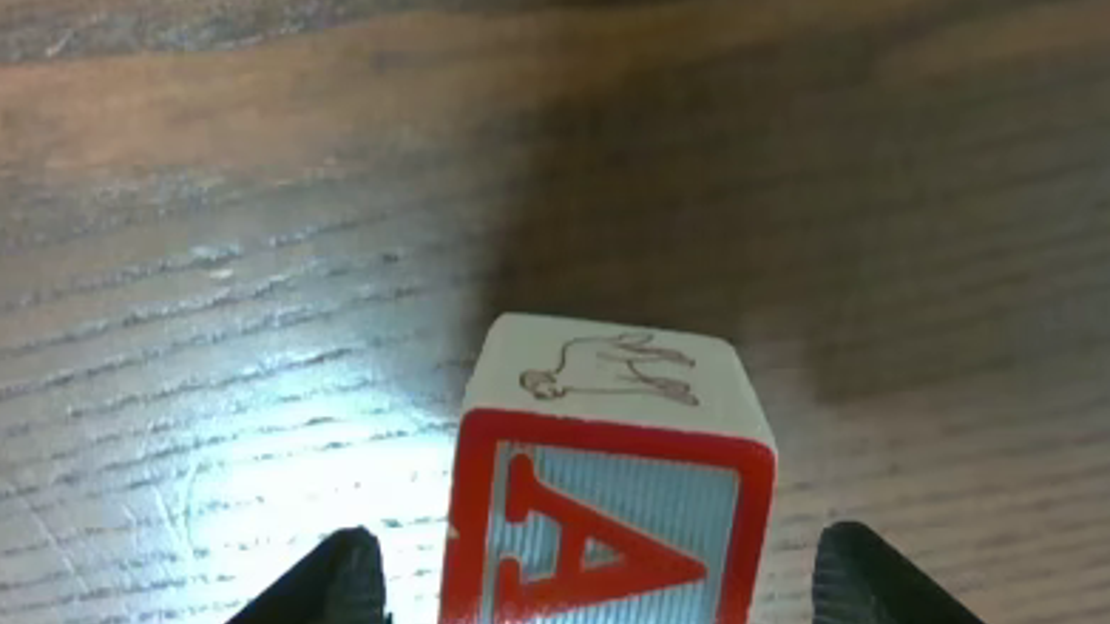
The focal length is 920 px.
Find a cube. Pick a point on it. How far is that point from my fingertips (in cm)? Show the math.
Where the fingertips would meet: pixel (585, 600), depth ≈ 9.5 cm
Cube: pixel (611, 475), depth ≈ 8.4 cm
Forward = object depth - fingertip depth = 8.4 - 9.5 = -1.1 cm
Right of the fingertips ≈ 0.2 cm
Down from the fingertips ≈ -1.5 cm
Distance = √(forward² + right² + down²) = √((-1.1)² + 0.2² + (-1.5)²) = 1.9 cm
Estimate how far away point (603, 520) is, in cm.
8.5
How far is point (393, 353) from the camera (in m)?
0.114
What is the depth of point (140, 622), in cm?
12.3
